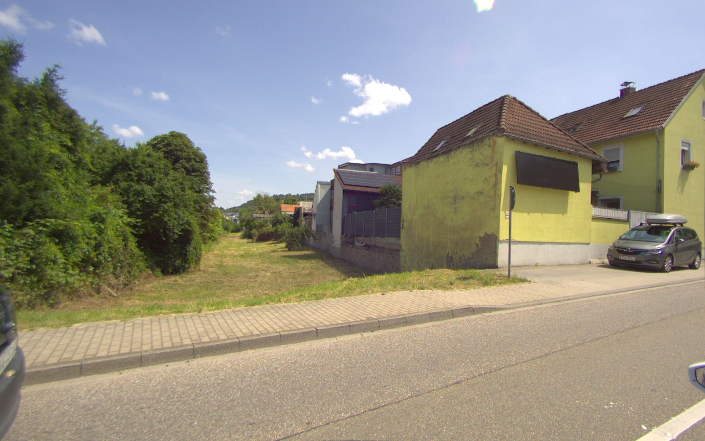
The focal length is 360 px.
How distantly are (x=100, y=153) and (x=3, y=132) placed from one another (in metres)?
12.5

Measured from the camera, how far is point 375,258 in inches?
971

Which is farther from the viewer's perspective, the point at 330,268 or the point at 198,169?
the point at 198,169

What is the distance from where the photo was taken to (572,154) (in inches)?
563

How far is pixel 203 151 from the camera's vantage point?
37149 millimetres

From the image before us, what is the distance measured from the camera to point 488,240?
12850 millimetres

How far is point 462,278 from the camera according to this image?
29.5 ft

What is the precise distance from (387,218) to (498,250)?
454 inches

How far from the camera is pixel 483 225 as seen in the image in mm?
13104

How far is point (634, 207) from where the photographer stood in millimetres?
18413

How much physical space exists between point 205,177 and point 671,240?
35897 millimetres

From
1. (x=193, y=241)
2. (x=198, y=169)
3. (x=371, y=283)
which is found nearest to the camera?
(x=371, y=283)

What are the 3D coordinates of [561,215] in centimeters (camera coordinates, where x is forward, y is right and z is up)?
(1400, 801, 28)

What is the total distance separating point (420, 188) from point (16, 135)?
15.2 meters

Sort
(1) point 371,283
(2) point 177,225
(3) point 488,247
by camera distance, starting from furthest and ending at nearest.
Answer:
(2) point 177,225, (3) point 488,247, (1) point 371,283

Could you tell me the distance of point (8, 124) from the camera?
413 inches

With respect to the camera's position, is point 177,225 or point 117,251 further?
point 177,225

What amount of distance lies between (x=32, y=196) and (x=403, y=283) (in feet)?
36.6

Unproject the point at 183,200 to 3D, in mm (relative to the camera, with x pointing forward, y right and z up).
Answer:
(24444, -11592, 1504)

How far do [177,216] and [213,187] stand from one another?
16.0 m

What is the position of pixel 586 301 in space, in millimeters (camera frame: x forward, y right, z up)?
(7223, 4615, -1494)

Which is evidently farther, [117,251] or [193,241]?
[193,241]

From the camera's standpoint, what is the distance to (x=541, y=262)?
13221mm
